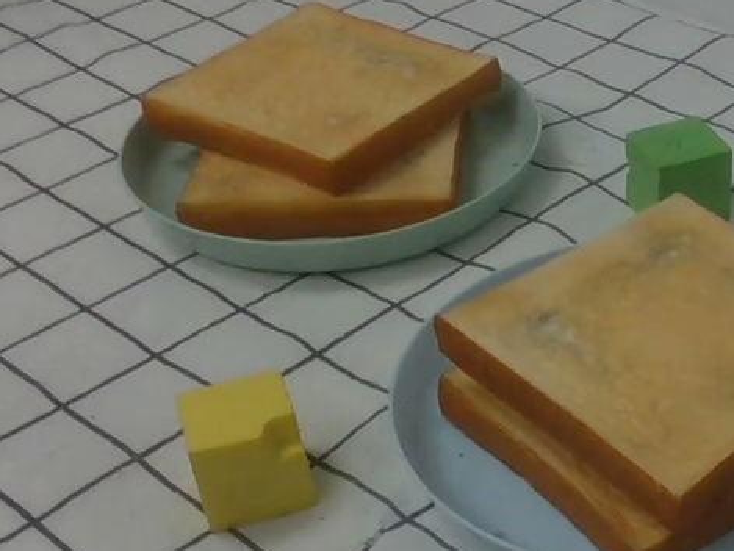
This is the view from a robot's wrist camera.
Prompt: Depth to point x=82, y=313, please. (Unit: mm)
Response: About 598 mm.

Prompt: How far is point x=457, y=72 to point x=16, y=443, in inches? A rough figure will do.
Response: About 10 in.

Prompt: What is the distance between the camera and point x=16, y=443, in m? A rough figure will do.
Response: About 0.53 m.

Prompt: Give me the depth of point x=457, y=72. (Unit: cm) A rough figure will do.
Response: About 66 cm.

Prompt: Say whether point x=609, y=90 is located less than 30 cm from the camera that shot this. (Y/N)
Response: N.

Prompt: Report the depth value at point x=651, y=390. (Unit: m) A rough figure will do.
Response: About 0.45 m.

